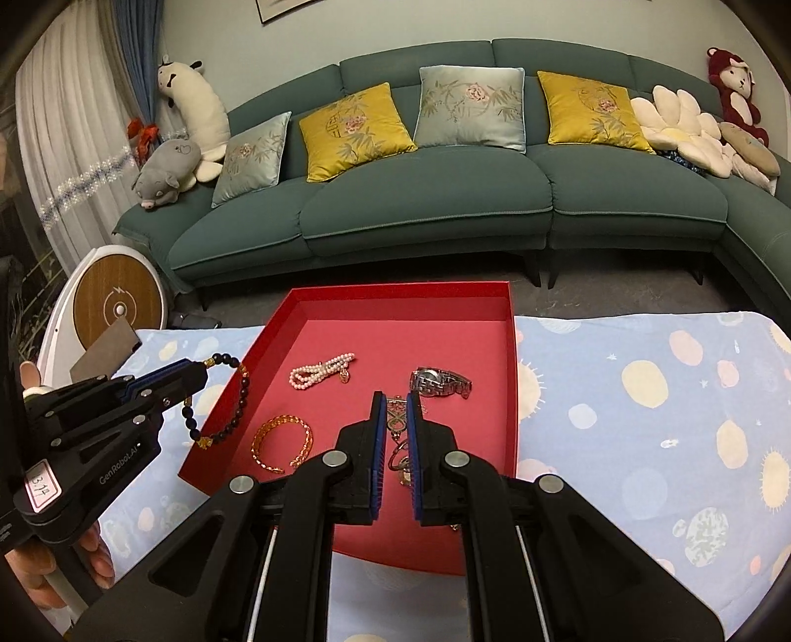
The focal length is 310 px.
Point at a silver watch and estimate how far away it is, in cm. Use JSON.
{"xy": [432, 382], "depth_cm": 24.7}
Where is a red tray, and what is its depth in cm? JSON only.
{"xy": [396, 328], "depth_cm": 32.2}
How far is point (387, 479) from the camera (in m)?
0.20
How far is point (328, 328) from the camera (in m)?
0.35
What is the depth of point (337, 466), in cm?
7.6
